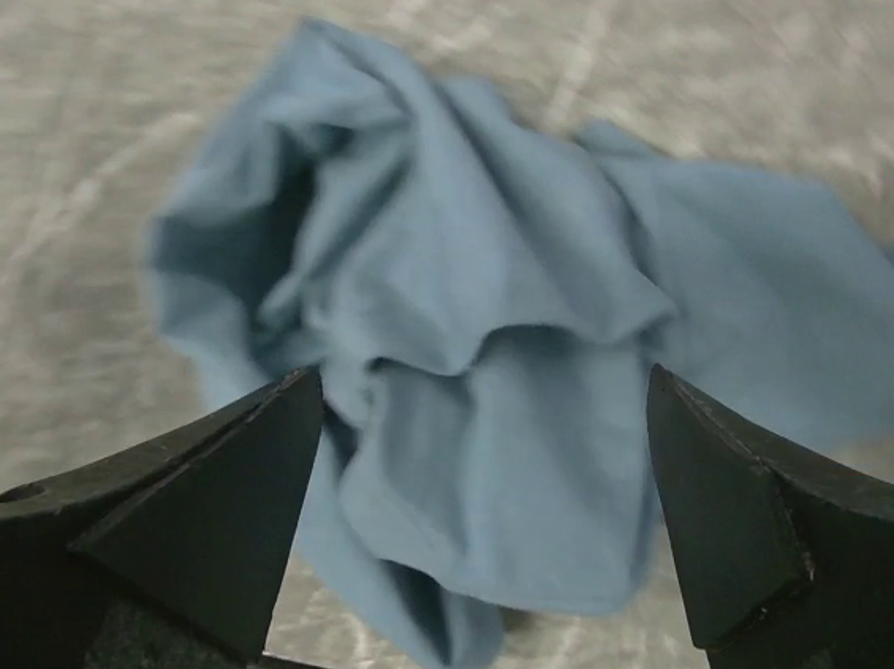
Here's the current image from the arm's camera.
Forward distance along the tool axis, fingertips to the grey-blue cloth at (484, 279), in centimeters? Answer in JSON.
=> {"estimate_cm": 8.5}
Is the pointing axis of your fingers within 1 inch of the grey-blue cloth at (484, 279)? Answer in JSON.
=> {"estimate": false}
